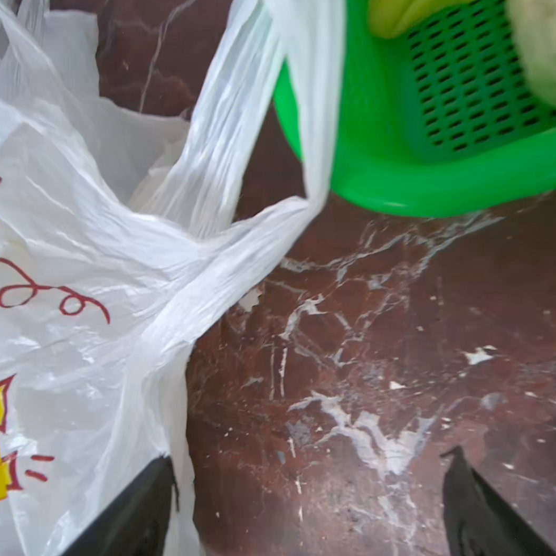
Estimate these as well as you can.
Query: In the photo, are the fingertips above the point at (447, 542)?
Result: Yes.
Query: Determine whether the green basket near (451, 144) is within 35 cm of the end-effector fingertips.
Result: Yes.
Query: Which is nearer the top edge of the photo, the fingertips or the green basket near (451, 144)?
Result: The green basket near (451, 144).
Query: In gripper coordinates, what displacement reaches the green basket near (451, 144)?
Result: Right 8.3 cm, up 5.7 cm and forward 15.1 cm.
